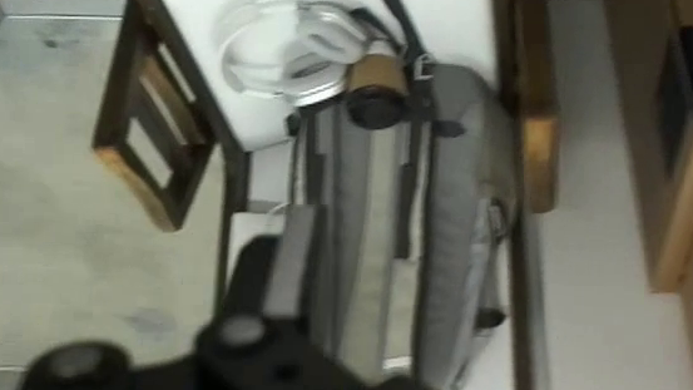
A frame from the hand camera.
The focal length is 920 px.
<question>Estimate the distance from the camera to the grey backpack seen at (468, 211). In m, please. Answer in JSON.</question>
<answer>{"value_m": 1.30}</answer>
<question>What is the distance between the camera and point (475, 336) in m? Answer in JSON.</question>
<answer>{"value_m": 1.36}</answer>
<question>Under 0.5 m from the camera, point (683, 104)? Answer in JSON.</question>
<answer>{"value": false}</answer>
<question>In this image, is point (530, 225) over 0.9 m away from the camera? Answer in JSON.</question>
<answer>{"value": true}</answer>
